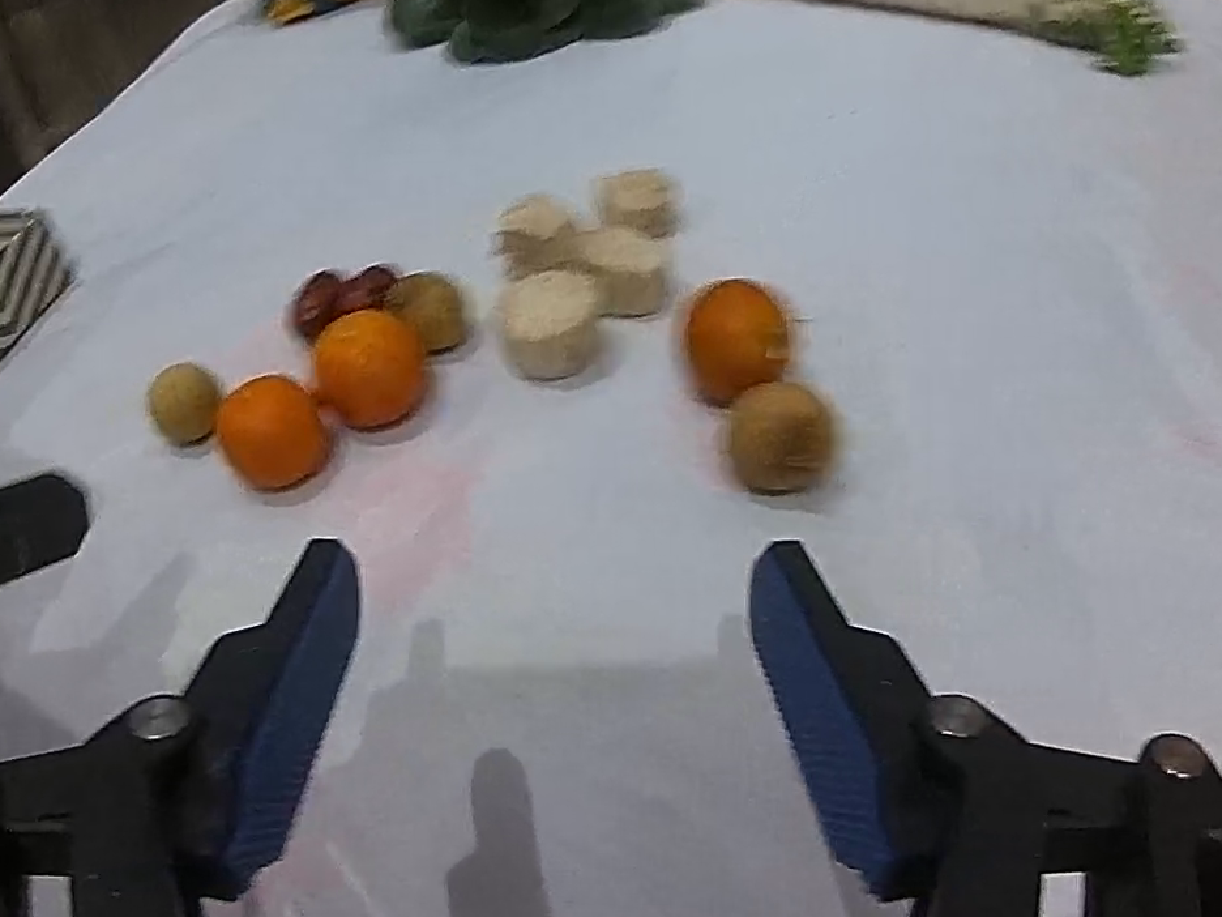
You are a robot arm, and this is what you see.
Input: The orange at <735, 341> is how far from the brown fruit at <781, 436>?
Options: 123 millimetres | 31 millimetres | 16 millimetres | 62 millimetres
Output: 31 millimetres
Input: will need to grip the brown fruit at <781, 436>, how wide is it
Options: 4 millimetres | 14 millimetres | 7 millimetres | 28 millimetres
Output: 28 millimetres
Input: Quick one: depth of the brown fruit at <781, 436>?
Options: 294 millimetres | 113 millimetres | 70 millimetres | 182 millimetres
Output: 182 millimetres
